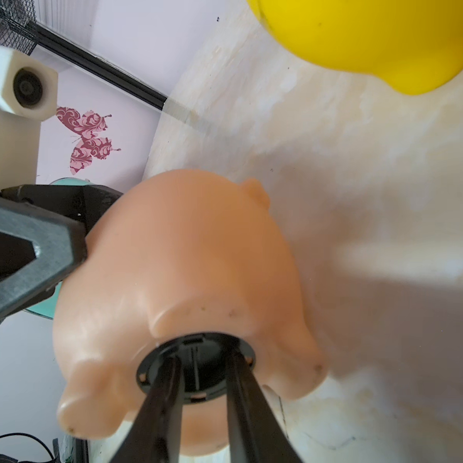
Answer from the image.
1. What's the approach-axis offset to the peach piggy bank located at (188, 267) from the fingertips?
0.5 centimetres
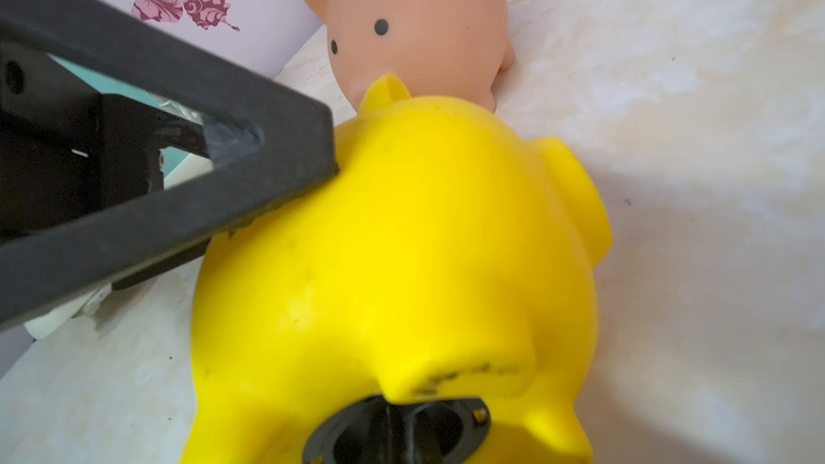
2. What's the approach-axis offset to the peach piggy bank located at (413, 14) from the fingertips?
15.1 centimetres
